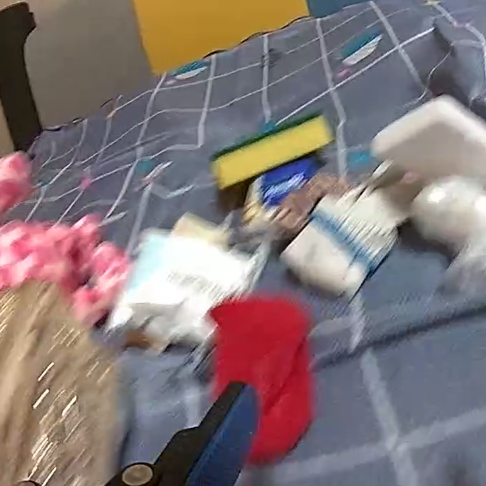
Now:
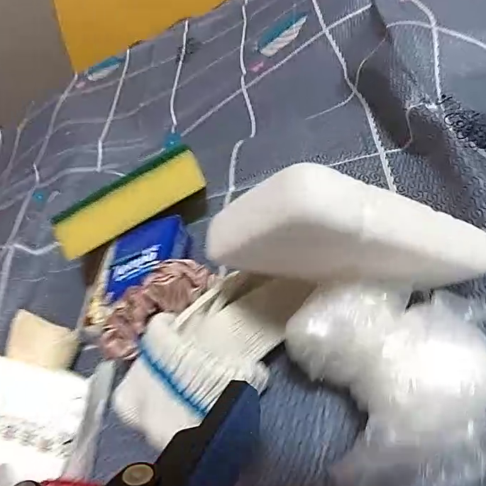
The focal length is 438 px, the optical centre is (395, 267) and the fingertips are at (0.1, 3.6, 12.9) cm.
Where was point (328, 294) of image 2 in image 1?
[439, 181]
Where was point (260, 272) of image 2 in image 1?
[401, 167]
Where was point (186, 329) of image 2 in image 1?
[346, 204]
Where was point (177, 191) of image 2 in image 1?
[310, 144]
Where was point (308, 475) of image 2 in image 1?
[422, 286]
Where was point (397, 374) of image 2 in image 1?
[483, 219]
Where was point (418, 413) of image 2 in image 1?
out of view
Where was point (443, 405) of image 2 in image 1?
out of view
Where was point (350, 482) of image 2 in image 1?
[455, 277]
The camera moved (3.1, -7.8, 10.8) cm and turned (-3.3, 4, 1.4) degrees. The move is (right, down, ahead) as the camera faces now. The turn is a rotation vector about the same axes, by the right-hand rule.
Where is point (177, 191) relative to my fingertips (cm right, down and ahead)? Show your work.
Match in image 1: (310, 144)
Lens distortion: too large to triangulate
Depth by eye ≈ 22.7 cm
Right of the camera ≈ -12.6 cm
Down from the camera ≈ -4.4 cm
Offset = (right, down, depth) - fingertips = (-12.6, -4.4, 22.7) - (0.1, 3.6, 12.9) = (-12.7, -8.0, 9.8) cm
Between the fingers? no
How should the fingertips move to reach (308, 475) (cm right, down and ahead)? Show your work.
Match in image 1: (422, 286)
Lens distortion: too large to triangulate
Depth by eye ≈ 14.5 cm
Right of the camera ≈ -3.2 cm
Down from the camera ≈ 7.6 cm
Offset = (right, down, depth) - fingertips = (-3.2, 7.6, 14.5) - (0.1, 3.6, 12.9) = (-3.3, 4.0, 1.6) cm
Between the fingers? no
